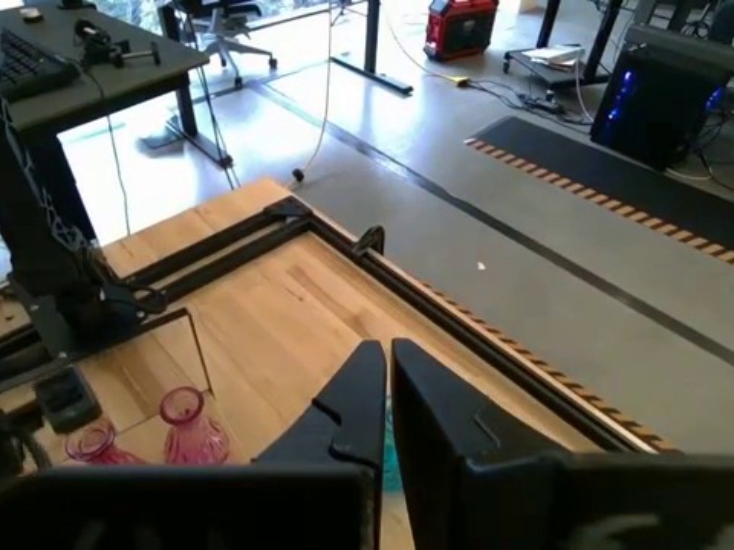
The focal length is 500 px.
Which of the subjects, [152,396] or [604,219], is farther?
[604,219]

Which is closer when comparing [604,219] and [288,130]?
[604,219]

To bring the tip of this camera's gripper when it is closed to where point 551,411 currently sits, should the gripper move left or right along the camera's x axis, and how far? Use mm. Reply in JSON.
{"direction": "right", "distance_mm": 219}

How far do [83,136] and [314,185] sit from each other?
1404mm

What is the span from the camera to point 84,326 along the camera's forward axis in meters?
0.631

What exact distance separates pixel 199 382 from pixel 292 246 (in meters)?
0.285

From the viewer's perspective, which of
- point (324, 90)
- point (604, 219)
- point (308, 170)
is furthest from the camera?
point (324, 90)

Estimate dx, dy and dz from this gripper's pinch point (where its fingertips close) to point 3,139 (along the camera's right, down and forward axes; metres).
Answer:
(-0.351, -0.148, 0.341)

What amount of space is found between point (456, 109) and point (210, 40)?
1.750 metres

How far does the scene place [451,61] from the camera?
3732 mm

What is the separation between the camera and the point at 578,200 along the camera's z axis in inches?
97.40

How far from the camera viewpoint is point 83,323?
627 millimetres

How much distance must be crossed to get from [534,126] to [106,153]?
8.070 feet

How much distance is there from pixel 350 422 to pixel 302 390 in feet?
1.874

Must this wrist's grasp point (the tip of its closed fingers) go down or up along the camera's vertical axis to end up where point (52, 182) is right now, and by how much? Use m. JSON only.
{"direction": "up", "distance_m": 0.189}

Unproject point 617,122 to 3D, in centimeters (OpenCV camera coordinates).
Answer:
(137.3, -84.0, 281.2)

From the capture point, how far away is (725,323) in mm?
1941

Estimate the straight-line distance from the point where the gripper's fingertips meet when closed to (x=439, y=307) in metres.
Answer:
0.620

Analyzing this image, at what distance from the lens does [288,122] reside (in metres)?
2.945

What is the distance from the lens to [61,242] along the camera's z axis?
21.34 inches

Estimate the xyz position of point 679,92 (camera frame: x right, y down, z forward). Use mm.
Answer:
(1544, -906, 2539)

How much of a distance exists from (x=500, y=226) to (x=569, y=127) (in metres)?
1.159

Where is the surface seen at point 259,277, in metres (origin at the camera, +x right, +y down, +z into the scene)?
(-0.168, 0.004, 0.761)

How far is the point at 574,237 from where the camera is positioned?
7.425ft

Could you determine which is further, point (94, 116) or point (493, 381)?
point (94, 116)

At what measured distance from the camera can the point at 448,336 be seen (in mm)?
694

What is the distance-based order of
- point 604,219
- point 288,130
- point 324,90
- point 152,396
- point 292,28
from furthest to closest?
point 292,28
point 324,90
point 288,130
point 604,219
point 152,396
